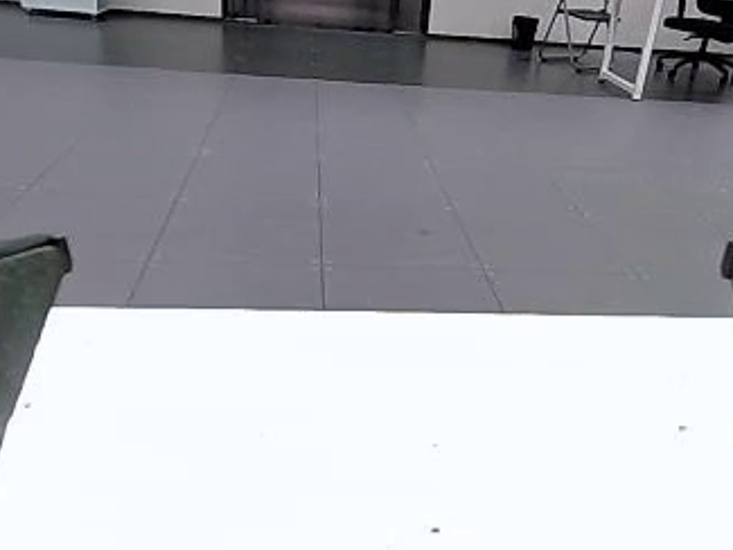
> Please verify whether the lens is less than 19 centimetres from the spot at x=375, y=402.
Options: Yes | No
No
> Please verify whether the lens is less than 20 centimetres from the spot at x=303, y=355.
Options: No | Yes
No
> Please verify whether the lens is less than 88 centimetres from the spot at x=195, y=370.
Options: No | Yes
Yes
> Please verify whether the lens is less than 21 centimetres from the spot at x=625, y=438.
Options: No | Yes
No
